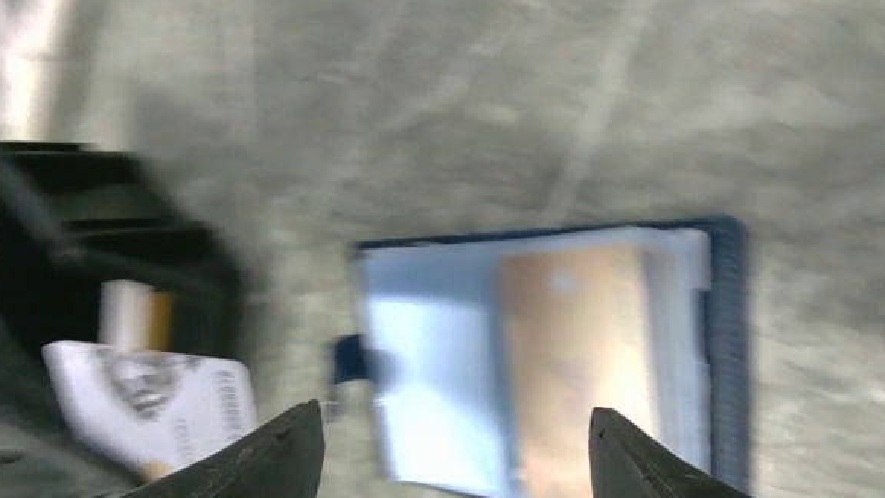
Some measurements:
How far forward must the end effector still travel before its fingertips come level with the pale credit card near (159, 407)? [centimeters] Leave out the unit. 1.4
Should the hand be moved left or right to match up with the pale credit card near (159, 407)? left
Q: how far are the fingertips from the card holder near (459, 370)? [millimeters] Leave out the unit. 99
